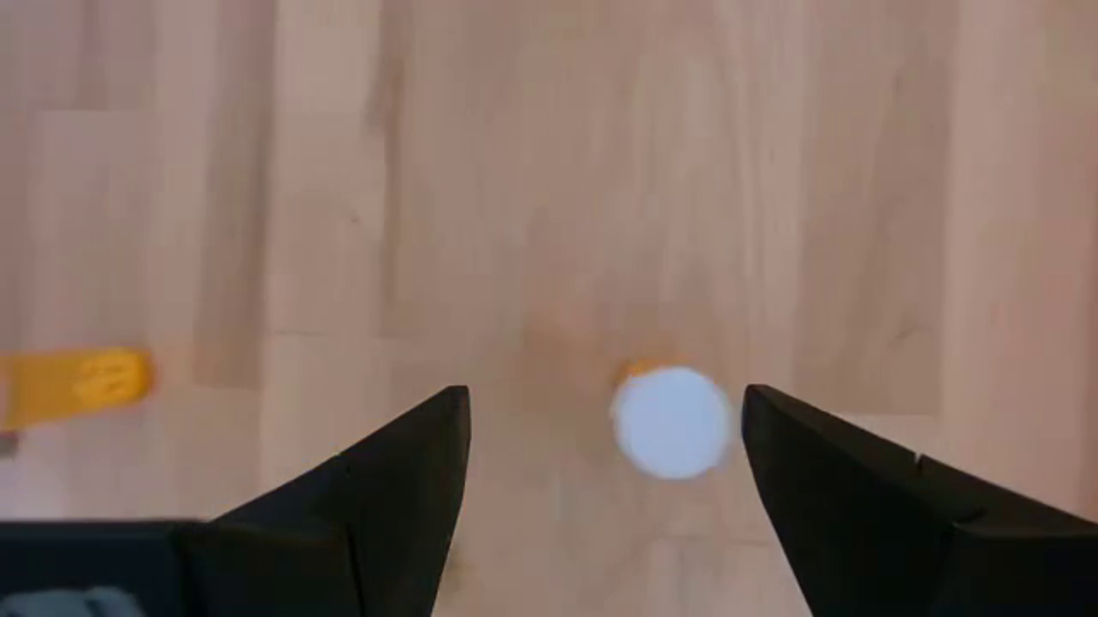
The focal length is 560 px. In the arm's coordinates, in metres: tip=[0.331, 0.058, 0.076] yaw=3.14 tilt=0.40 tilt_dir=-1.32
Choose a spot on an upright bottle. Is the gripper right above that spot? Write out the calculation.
Upright bottle: pixel (669, 420)
Going straight down, the gripper lands at: (607, 372)
Offset right in the image ≈ 0.015 m
Offset up in the image ≈ -0.007 m
Image right, in the arm's axes = (cos(yaw), sin(yaw)) = (cos(3.14), sin(3.14)) = (-1.000, 0.002)
Image up, in the arm's axes = (-sin(yaw), cos(yaw)) = (-0.002, -1.000)
Move = offset right * image right + offset up * image up = 0.015 * (-1.000, 0.002) + (-0.007) * (-0.002, -1.000) = (-0.015, 0.007) m
New position = tip + move = (0.331, 0.058) + (-0.015, 0.007) = (0.316, 0.065) m
Distance to move = sqrt((-0.015)^2 + 0.007^2) = 0.017 m
Lined up (within 0.02 m)? 0.017 < 0.02, so yes
